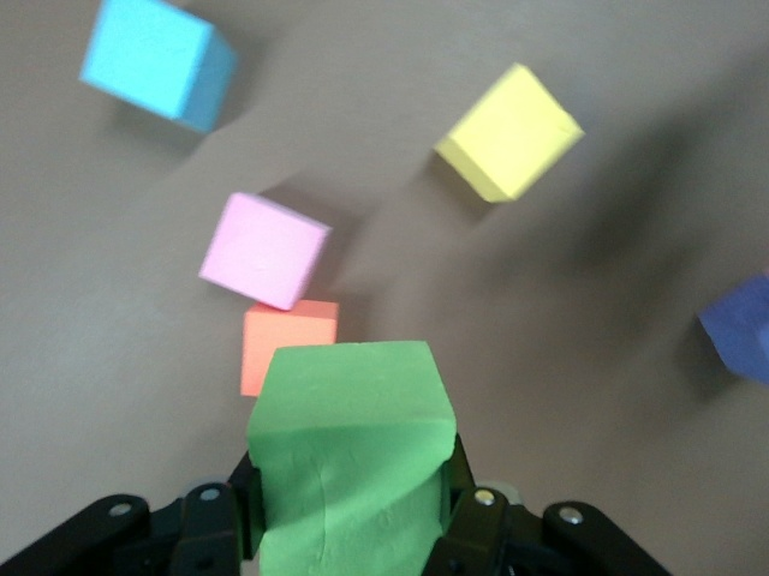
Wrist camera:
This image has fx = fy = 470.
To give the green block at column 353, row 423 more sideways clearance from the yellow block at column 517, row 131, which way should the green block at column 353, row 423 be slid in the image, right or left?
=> Left.
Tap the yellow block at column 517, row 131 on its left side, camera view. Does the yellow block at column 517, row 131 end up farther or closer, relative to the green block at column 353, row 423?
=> Farther.
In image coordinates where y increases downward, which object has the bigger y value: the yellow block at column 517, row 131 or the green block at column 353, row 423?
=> The green block.
